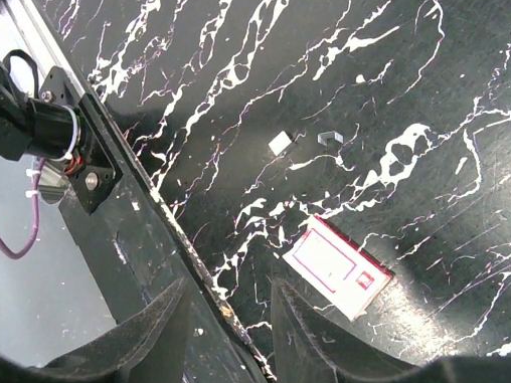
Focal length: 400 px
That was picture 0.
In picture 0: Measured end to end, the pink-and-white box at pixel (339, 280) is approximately 6.5 centimetres.
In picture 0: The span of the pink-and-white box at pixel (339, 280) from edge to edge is 4.1 centimetres.
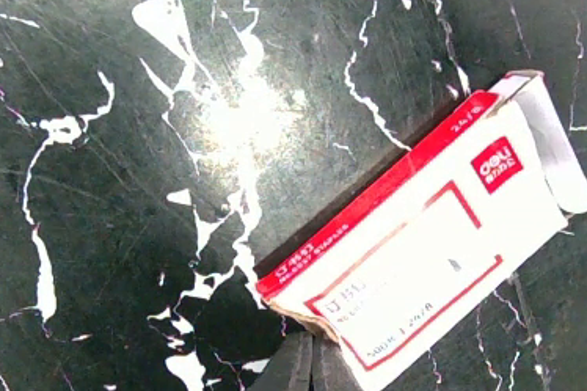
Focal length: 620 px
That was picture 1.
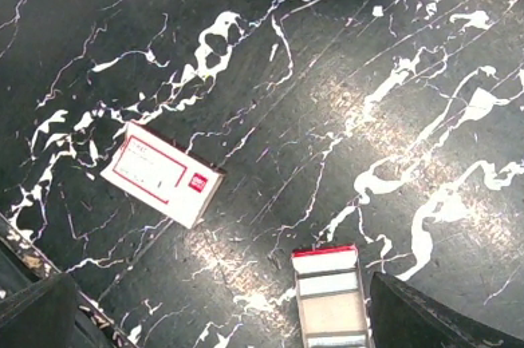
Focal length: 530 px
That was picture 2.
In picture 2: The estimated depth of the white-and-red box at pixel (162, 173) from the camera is 32.5 centimetres.
